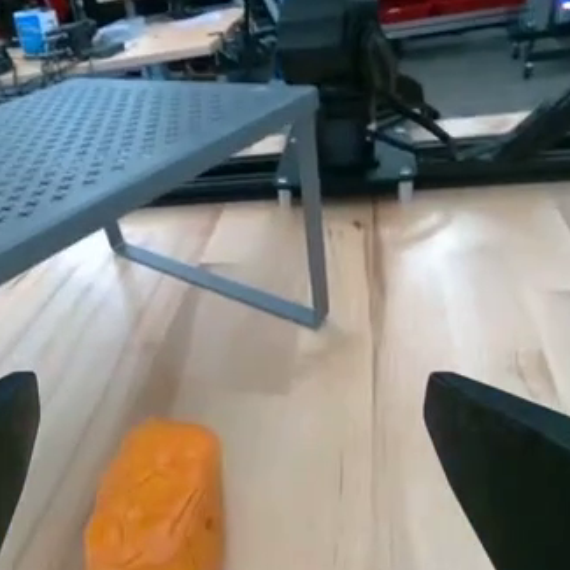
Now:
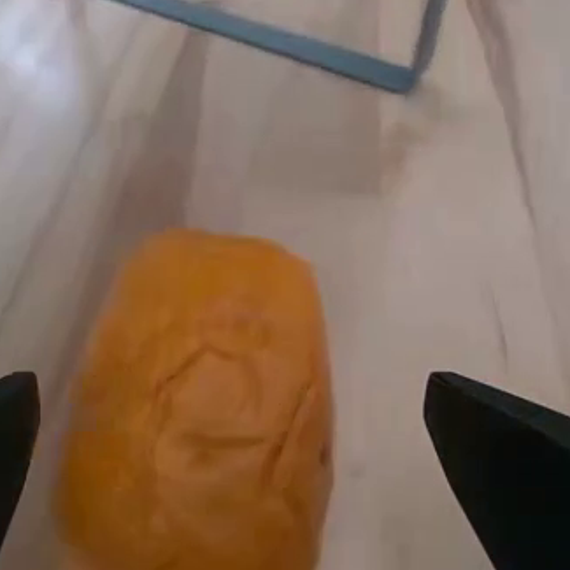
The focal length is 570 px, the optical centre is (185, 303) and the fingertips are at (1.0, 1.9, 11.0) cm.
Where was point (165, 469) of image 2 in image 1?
[128, 527]
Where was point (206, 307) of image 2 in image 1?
[158, 455]
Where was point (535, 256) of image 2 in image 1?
[371, 435]
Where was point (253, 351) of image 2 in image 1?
[175, 475]
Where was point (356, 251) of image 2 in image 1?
[267, 428]
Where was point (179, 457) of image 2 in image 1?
[135, 522]
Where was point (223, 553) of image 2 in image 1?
[155, 563]
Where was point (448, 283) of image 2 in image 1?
[316, 449]
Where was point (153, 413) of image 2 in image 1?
[127, 503]
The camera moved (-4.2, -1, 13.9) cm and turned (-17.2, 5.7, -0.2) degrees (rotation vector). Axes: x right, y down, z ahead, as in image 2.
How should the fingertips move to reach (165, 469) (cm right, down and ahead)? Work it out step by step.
In image 1: (128, 527)
Lens distortion: small
With the camera's turn undone = (128, 527) rotated by (17.2, -5.7, 0.2) degrees = (75, 347)
Shift in y = 347 - 469 = -122 px
Pixels from centre = 347 - 303 = 44 px
Depth = (focal length * move down - pixels from centre * move ahead) / shift = (570 * (-1) - 44 * 13.9) / (-122) = (-570 - 611.6) / (-122) = -1181.6 / (-122) = 9.7 cm
Right of the camera = (x - centre x) * depth / focal length = (165 - 185) * 9.7 / 570 = -0.3 cm
Down from the camera = (y - centre y) * depth / focal length = (469 - 303) * 9.7 / 570 = 2.8 cm
Offset = (right, down, depth) - fingertips = (-0.3, 2.8, 9.7) - (1.0, 1.9, 11.0) = (-1.3, 0.9, -1.3) cm
Between the fingers? yes
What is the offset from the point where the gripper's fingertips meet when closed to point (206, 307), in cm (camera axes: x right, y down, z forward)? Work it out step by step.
In image 1: (158, 455)
Lens distortion: small
With the camera's turn undone = (158, 455) rotated by (17.2, -5.7, 0.2) degrees = (102, 281)
Shift in x = 102 - 206 = -104 px
Pixels from centre = 102 - 185 = -83 px
Depth = (focal length * move right - pixels from centre * move ahead) / shift = (570 * (-4.2) - (-83) * 13.9) / (-104) = (-2394 - (-1153.7)) / (-104) = -1240.3 / (-104) = 11.9 cm
Right of the camera = (x - centre x) * depth / focal length = (206 - 185) * 11.9 / 570 = 0.4 cm
Down from the camera = (y - centre y) * depth / focal length = (307 - 303) * 11.9 / 570 = 0.1 cm
Offset = (right, down, depth) - fingertips = (0.4, 0.1, 11.9) - (1.0, 1.9, 11.0) = (-0.6, -1.8, 0.9) cm
Between the fingers? no
